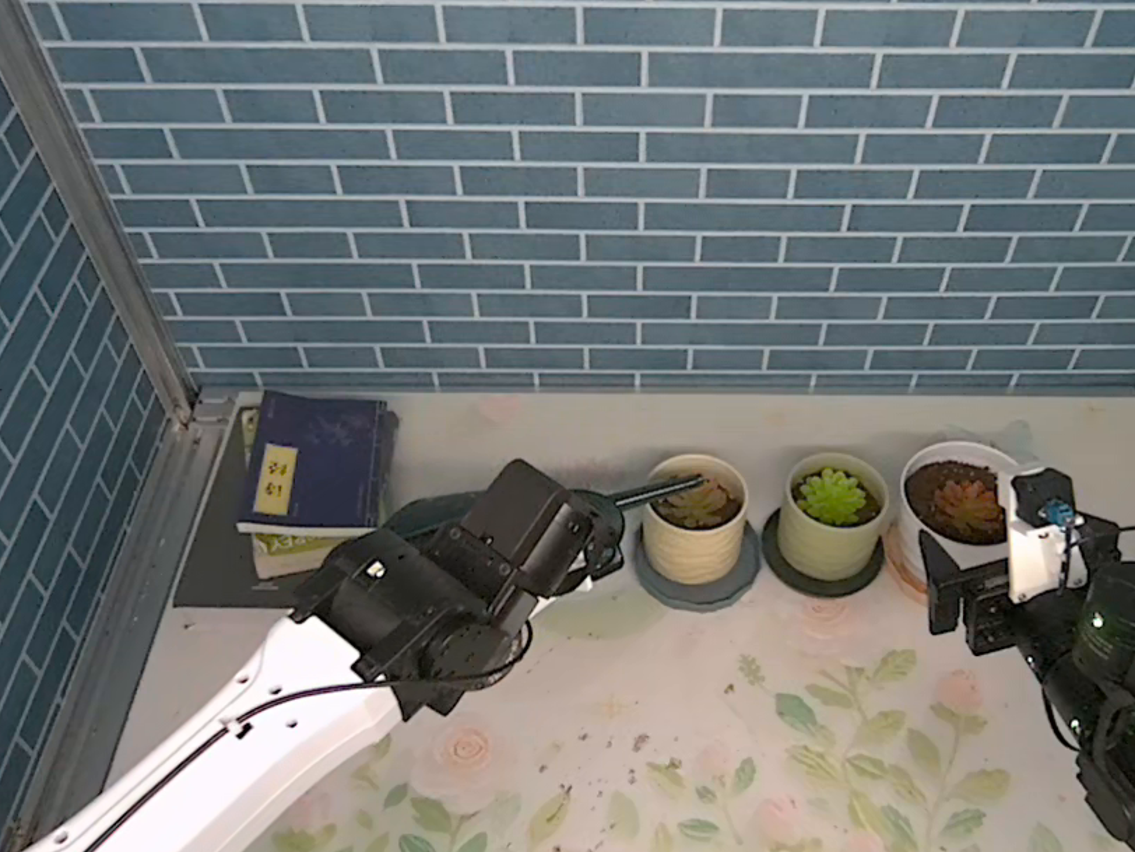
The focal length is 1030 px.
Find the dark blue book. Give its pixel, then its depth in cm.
(297, 432), 108.7 cm
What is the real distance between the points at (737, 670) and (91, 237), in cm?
79.2
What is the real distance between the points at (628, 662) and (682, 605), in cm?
8.1
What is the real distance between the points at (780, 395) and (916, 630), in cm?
35.6
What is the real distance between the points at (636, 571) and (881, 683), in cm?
26.6
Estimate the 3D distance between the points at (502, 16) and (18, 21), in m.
0.423
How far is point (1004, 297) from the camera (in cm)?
116.6
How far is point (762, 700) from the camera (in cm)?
98.4
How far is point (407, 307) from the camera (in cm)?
117.3
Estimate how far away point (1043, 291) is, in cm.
116.5
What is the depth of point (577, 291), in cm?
116.2
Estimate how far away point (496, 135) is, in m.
1.008
